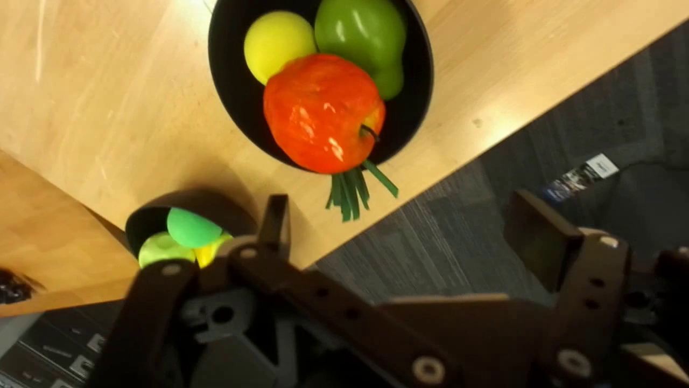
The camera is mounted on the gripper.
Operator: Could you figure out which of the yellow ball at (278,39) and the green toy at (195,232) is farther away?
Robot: The green toy
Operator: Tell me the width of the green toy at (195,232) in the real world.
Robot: 2.2in
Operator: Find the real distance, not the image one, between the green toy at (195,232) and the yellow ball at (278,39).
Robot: 9.3in
